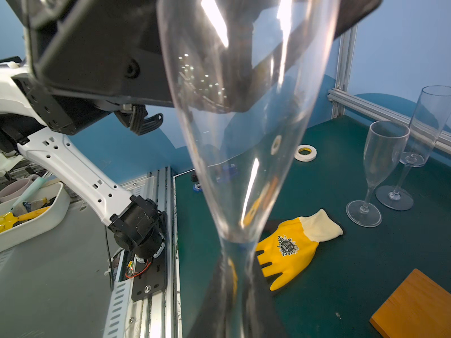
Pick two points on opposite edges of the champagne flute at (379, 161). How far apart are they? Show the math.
True size ≈ 21.9 cm
Opposite edges: (360, 225), (392, 122)
Size in pixels = sqrt((392 - 360)^2 + (225 - 122)^2) = 108 px
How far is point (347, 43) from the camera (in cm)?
64.7
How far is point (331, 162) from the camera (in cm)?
59.1
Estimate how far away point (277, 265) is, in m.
0.369
